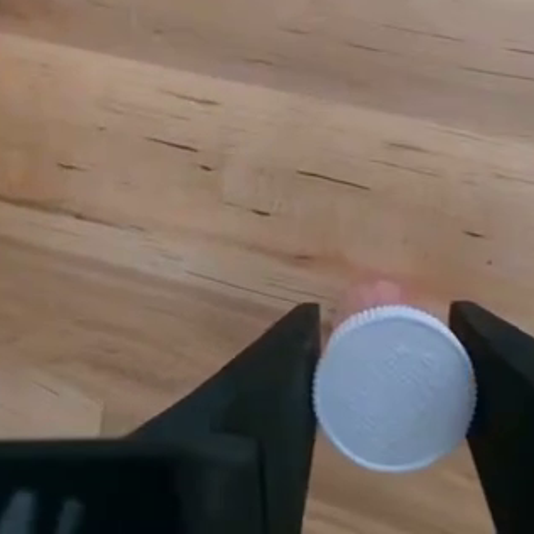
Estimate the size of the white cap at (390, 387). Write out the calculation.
Real span ~ 2.6 cm
Edge pixels: (340, 452), (442, 322)
Apparent span = sqrt((442 - 340)**2 + (452 - 322)**2) = 165 px
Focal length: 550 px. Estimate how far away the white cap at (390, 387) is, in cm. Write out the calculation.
Distance from the camera = focal length * real span / apparent span = 550 * 2.6 / 165 = 8.7 cm
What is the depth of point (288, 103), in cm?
15.0
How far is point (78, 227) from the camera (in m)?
0.155
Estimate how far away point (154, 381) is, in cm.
15.5
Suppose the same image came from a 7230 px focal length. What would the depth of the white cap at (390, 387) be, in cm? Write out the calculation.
Distance from the camera = focal length * real span / apparent span = 7230 * 2.6 / 165 = 113.9 cm
